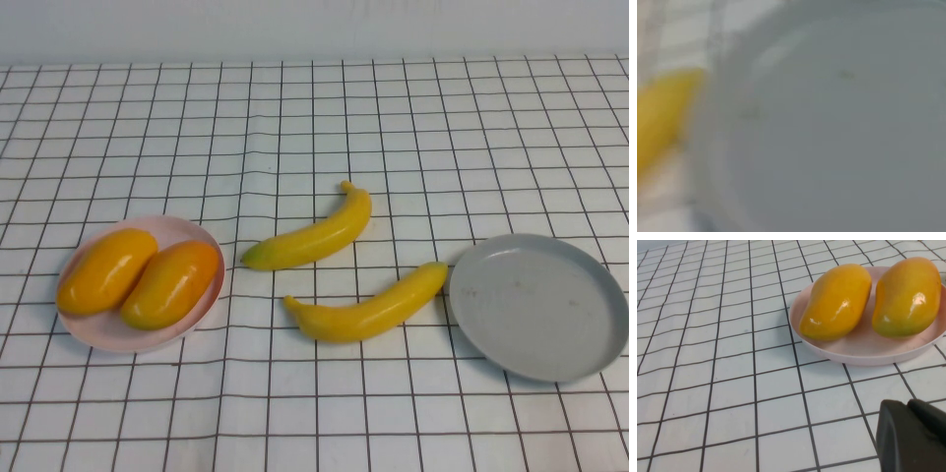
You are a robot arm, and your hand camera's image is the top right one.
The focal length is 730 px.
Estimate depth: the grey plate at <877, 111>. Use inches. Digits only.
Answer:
14.3
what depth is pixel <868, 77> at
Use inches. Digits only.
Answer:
15.1
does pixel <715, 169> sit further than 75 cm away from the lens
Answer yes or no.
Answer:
No.
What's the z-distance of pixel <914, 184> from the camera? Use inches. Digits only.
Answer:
12.7
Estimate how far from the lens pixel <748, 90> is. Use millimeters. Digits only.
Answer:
412
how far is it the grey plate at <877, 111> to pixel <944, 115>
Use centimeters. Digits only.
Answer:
3.5
